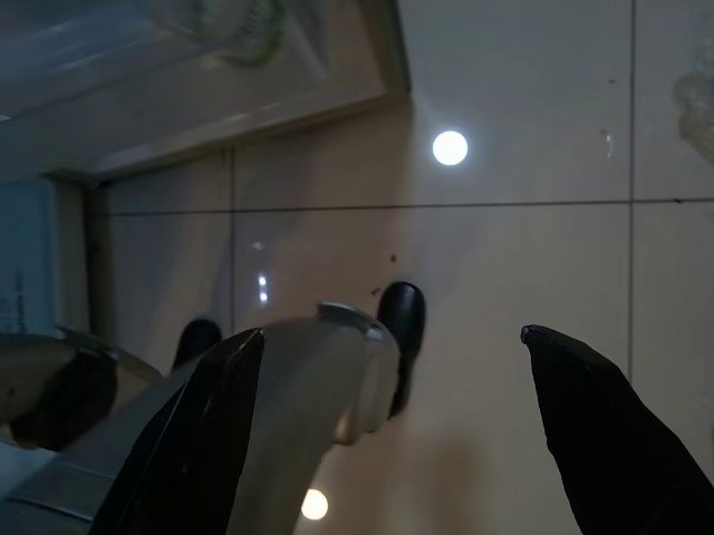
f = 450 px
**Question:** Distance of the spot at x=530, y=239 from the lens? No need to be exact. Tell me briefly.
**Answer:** 63 cm, roughly.

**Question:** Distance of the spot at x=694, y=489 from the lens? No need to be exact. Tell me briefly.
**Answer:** 7 cm, roughly.

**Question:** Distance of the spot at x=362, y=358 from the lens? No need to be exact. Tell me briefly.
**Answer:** 35 cm, roughly.

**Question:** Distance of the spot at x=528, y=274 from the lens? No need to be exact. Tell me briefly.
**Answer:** 63 cm, roughly.

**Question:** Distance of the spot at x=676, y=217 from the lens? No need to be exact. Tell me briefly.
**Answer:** 60 cm, roughly.

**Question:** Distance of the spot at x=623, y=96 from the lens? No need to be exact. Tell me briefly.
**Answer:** 62 cm, roughly.

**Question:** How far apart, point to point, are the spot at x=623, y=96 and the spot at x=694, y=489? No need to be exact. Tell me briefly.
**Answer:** Just about 68 cm.

